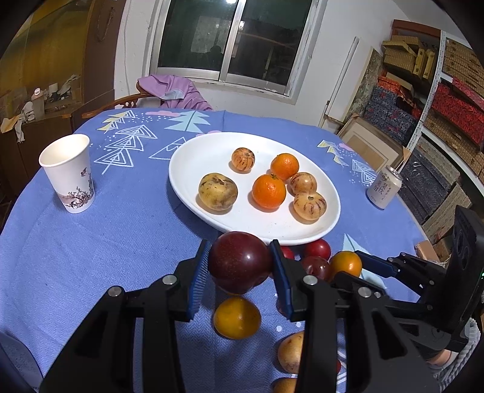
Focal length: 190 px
Q1. To grasp the orange at x=268, y=189, what opening width is needed (inches)?
A1. approximately 1.7 in

Q2. distance camera the drink can at x=387, y=183
(Unit: inches)
A2. approximately 12.2 in

Q3. how far between the orange at x=268, y=189 and the white plate at x=207, y=153
(Unit: inches)
A3. approximately 5.4 in

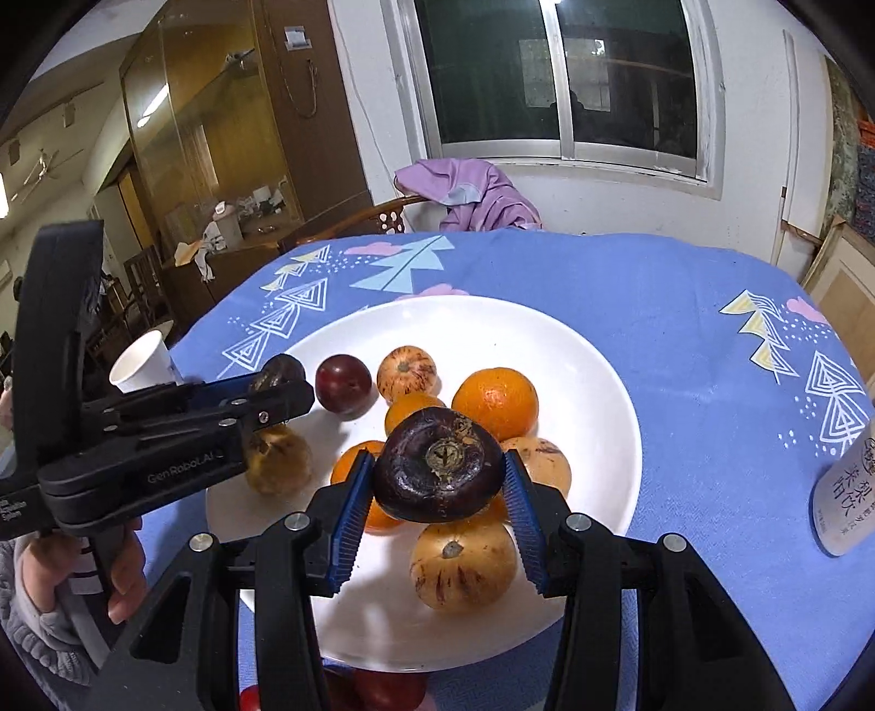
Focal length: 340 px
Q4. To grasp the dark brown round fruit at x=438, y=467, what opening width is needed (inches)?
A4. approximately 1.6 in

Q5. distance camera the white plate at x=378, y=625
(Unit: inches)
A5. approximately 4.6 in

Q6. how far between the orange fruit at x=499, y=398 and the dark brown round fruit at x=438, y=467
(Unit: inches)
A6. approximately 2.6 in

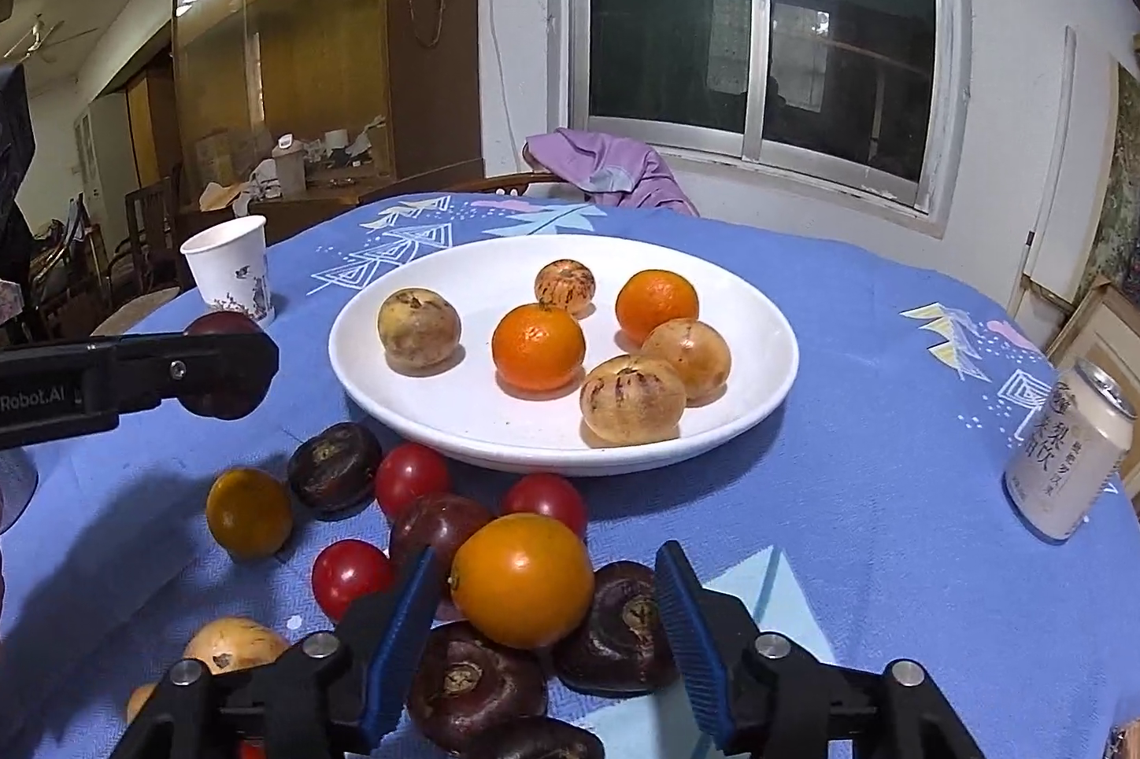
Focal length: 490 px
Q7. To grasp the orange fruit at x=522, y=580, what opening width is needed (inches)?
A7. approximately 1.4 in

Q8. distance camera the orange fruit at x=522, y=580
(Unit: inches)
A8. approximately 4.4 in

Q9. how far between the big orange at x=653, y=296 and the orange fruit at x=522, y=580
(Unit: inches)
A9. approximately 7.2 in

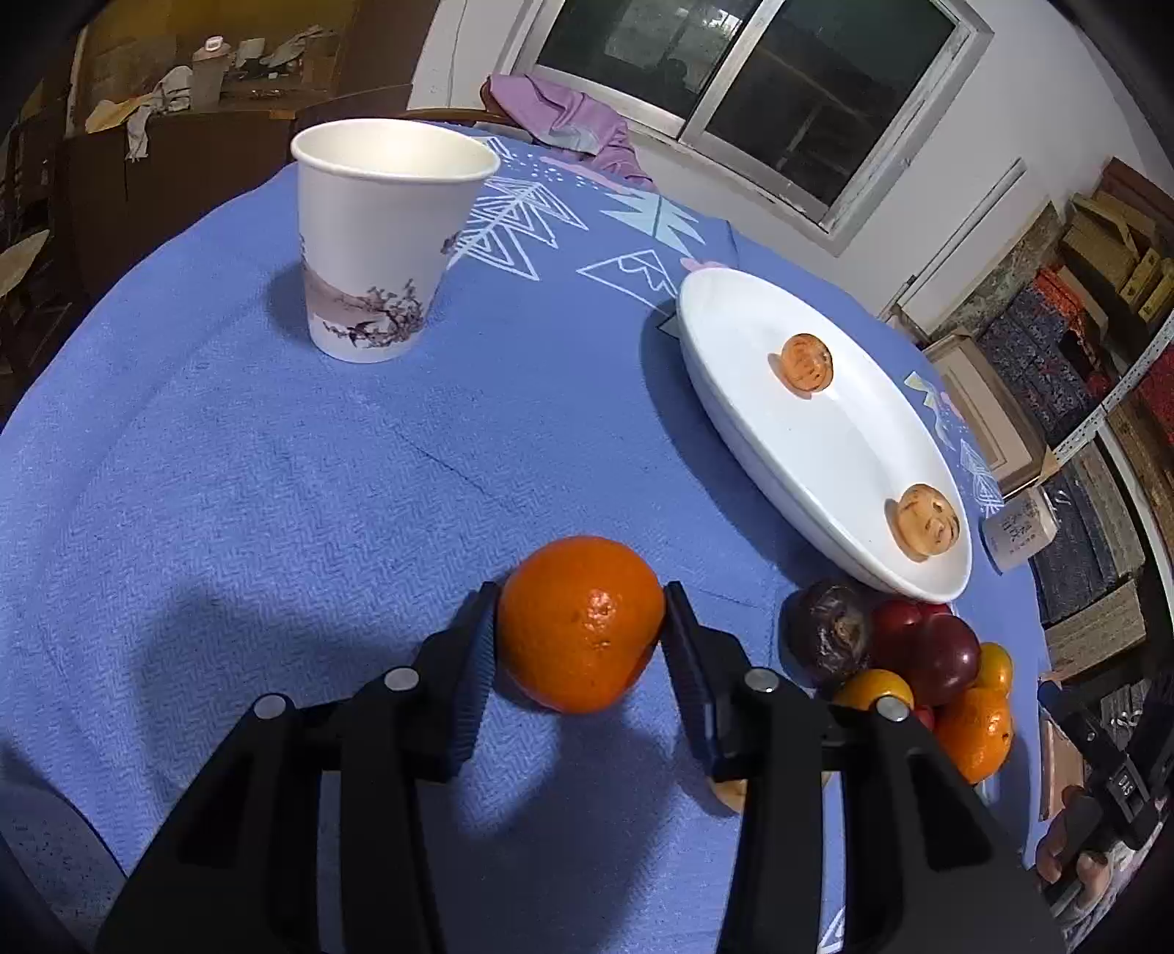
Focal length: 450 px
Q10. To grasp the fruit at x=580, y=610, what opening width is needed (inches)?
A10. approximately 1.5 in

Q11. distance camera the fruit at x=580, y=610
(Unit: inches)
A11. approximately 3.8 in

Q12. how far between the paper cup at x=385, y=190 and the white plate at x=829, y=455
(Unit: inches)
A12. approximately 10.2 in

